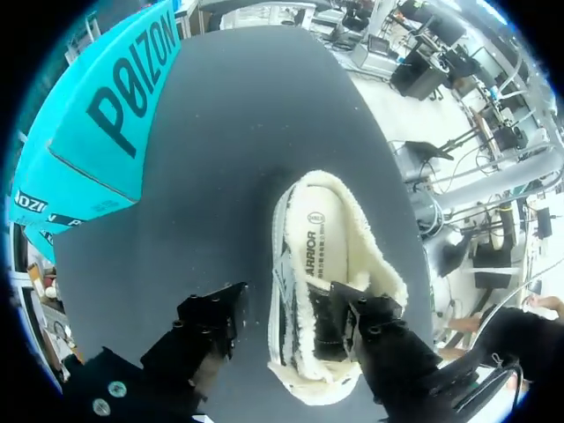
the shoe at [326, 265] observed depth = 17.7 cm
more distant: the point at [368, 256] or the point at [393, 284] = the point at [368, 256]
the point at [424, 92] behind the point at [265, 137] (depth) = 105.9 cm
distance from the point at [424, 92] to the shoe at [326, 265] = 234.5 cm
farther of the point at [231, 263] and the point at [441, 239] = the point at [441, 239]
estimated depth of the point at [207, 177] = 20.1 cm
